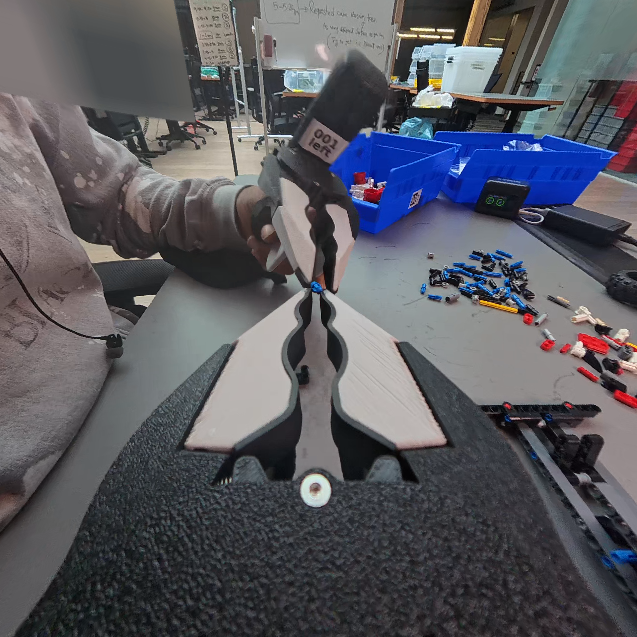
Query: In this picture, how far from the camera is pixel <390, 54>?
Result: Approximately 189.8 cm.
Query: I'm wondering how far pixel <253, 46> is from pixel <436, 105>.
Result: Best guess: 336.6 cm.
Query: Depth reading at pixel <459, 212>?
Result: Estimated at 54.3 cm.
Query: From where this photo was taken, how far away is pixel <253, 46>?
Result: It's roughly 402.9 cm from the lens.
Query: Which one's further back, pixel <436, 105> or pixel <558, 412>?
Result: Pixel <436, 105> is further away.
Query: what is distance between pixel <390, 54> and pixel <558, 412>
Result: Estimated: 260.2 cm.
